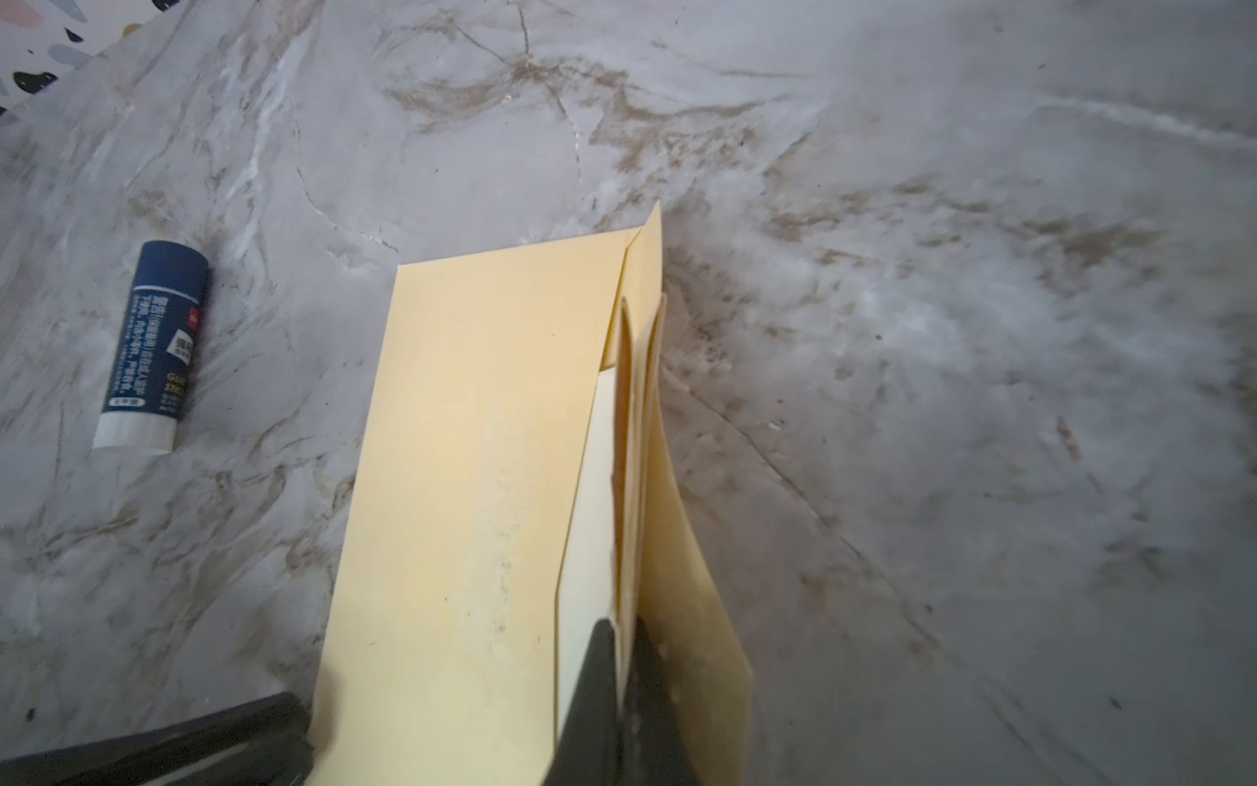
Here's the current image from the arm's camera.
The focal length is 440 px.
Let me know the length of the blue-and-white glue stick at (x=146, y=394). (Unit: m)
Around 0.098 meters.
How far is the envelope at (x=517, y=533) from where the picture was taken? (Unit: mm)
Around 140 millimeters.
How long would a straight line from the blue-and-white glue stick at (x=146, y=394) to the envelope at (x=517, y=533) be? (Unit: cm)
Around 20.0 centimeters.
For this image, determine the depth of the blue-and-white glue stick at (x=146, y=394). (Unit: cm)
Around 20.3 centimeters.
